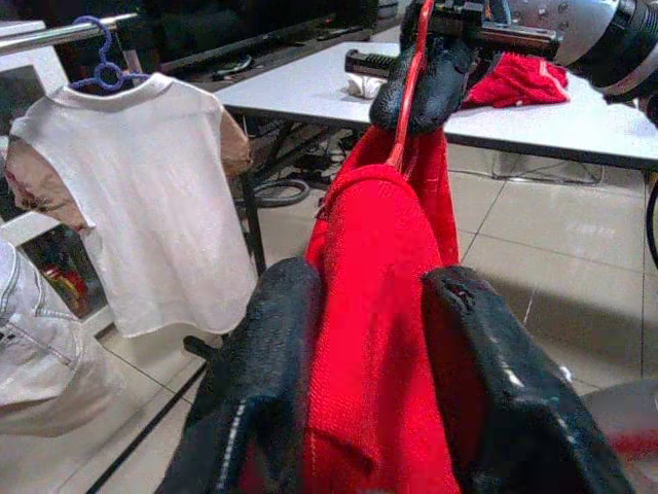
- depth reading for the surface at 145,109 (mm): 702
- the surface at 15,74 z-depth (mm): 858
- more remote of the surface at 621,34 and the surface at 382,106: surface at 621,34
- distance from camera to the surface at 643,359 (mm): 1043
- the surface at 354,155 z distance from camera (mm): 198
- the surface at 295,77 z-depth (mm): 977
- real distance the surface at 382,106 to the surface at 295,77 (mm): 867
